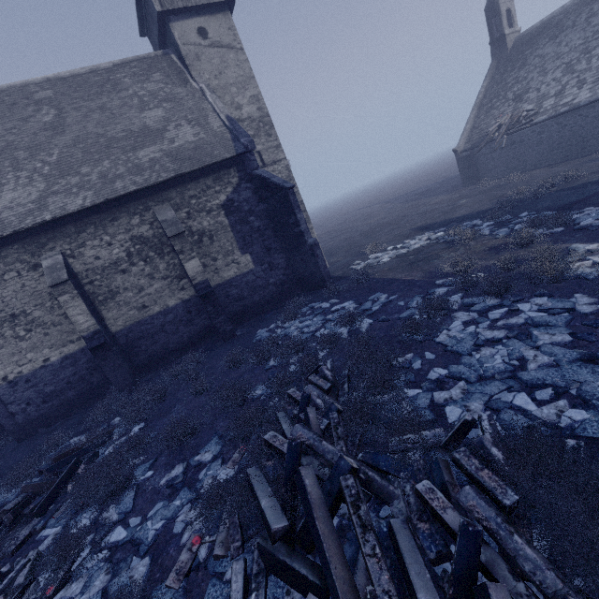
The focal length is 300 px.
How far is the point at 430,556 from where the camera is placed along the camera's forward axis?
2.92 m

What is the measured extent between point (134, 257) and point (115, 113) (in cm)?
662

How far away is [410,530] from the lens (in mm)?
3211

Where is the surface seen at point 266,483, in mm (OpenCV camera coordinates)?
(-491, 2718, 4426)

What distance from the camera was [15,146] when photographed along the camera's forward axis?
1187 cm

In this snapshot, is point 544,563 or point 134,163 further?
point 134,163

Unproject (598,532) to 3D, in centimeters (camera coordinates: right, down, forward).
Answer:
(247, 192, 247)

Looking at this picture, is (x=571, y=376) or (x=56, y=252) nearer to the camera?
(x=571, y=376)

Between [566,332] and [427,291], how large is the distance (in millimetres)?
4108

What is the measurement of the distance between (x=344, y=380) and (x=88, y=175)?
12.6 meters

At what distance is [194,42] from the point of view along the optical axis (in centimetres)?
1409

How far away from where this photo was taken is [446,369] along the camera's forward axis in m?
5.63

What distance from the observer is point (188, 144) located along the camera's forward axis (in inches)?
507

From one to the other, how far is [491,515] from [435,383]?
8.68 feet

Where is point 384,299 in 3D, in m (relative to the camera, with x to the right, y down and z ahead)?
(2.79, 0.02, 9.87)

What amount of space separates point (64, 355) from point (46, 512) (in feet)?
22.7

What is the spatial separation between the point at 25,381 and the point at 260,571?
12.5 metres

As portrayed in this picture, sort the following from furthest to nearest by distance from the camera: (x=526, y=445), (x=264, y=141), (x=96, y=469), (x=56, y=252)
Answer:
(x=264, y=141) > (x=56, y=252) > (x=96, y=469) > (x=526, y=445)

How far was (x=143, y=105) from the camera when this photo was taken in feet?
44.1

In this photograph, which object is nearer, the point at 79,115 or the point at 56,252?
the point at 56,252

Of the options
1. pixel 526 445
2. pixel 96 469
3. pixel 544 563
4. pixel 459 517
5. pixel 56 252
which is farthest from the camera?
pixel 56 252

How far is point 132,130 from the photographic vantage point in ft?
42.2

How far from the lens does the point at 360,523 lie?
10.7ft
